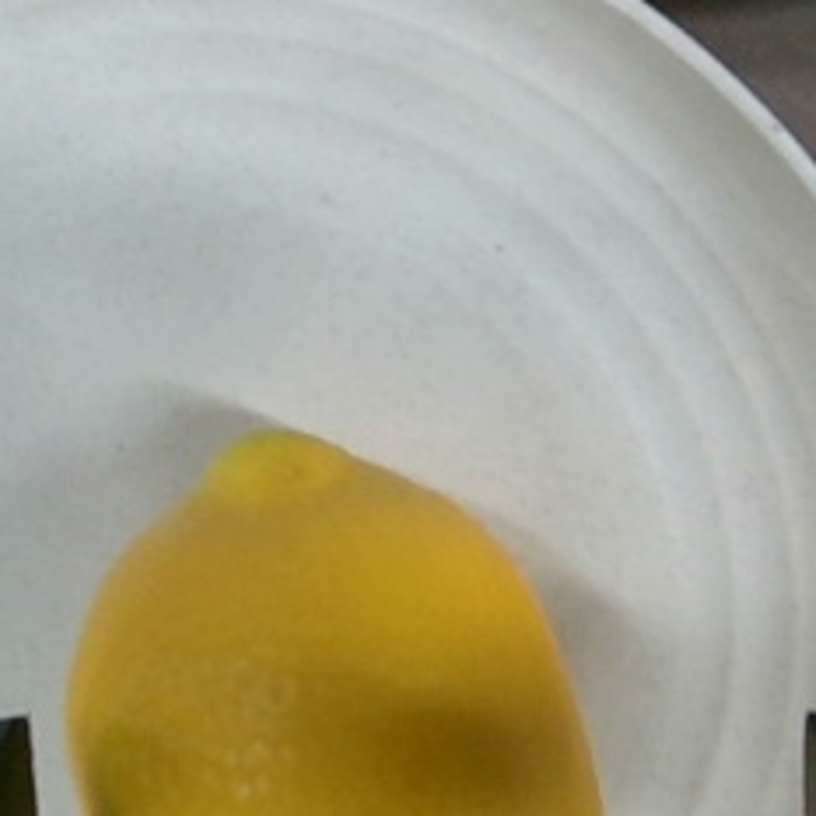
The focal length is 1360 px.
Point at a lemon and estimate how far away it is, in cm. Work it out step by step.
Pixel: (334, 761)
Edge pixels: (71, 758), (590, 758)
Apparent size = 590 - 71 = 519 px
Real size ~ 6.2 cm
Distance from the camera = focal length * real size / apparent size = 1360 * 6.2 / 519 = 16.2 cm
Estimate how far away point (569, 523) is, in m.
0.20
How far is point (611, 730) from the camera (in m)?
0.20
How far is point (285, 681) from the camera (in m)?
0.15
